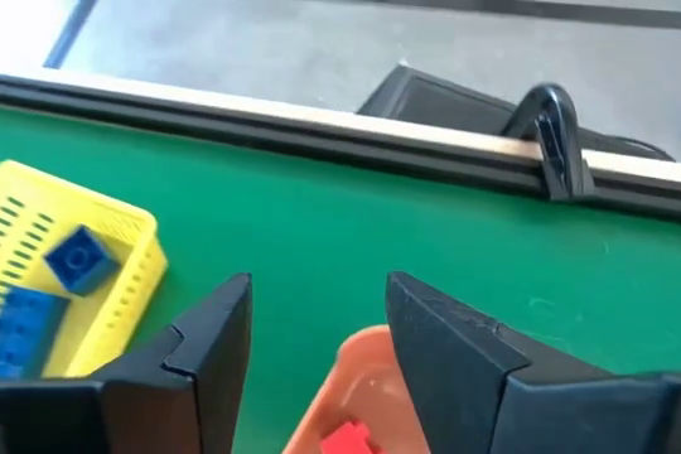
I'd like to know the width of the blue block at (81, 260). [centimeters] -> 3.5
